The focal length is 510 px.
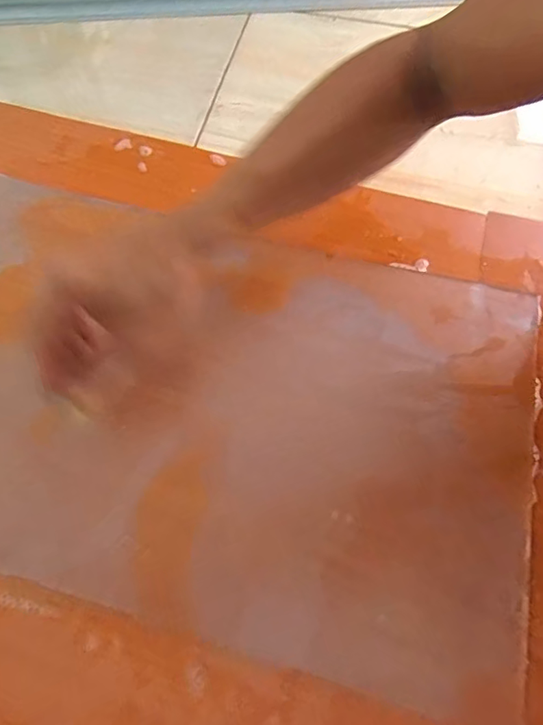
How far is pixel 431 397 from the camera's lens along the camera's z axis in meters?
0.406

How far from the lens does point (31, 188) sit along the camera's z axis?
1.535 feet

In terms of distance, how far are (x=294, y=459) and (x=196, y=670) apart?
148mm

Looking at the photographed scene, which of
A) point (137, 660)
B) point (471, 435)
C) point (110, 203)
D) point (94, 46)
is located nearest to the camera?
point (137, 660)

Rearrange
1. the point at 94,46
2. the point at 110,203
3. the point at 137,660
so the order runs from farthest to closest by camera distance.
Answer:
1. the point at 94,46
2. the point at 110,203
3. the point at 137,660

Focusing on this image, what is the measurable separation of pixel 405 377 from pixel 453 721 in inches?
8.71

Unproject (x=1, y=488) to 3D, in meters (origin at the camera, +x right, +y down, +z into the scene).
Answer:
(-0.200, 0.091, 0.380)

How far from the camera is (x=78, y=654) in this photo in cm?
34.6

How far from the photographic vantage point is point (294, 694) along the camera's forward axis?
341 millimetres

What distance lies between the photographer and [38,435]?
394 millimetres

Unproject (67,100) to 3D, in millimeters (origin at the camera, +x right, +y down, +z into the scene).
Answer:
(-228, -294, 534)

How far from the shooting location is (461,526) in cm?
37.4

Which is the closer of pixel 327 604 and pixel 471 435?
pixel 327 604

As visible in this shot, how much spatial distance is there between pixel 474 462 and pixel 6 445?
0.355 metres

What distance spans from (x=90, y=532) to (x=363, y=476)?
7.92 inches

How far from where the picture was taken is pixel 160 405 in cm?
39.8

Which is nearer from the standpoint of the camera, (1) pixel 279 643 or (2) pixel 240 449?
(1) pixel 279 643

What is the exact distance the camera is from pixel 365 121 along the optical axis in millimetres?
338

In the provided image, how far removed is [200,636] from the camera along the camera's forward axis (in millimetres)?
350

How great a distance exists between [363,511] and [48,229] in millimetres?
369

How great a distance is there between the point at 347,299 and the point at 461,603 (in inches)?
9.31

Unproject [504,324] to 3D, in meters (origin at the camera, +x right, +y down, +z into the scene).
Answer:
(0.196, -0.034, 0.429)
